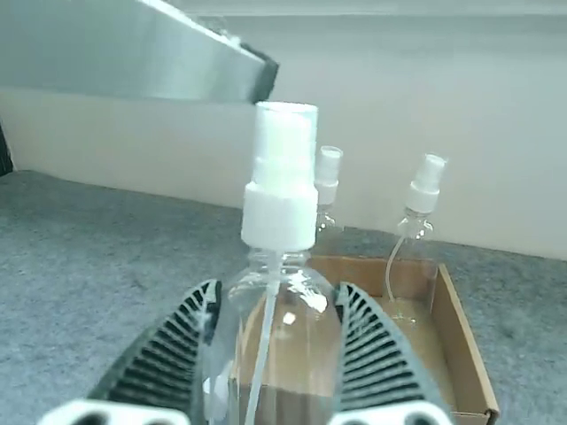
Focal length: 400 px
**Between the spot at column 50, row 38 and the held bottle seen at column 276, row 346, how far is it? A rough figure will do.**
3 inches

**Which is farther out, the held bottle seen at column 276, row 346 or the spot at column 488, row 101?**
The spot at column 488, row 101

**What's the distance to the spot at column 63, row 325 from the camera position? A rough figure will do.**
13 inches

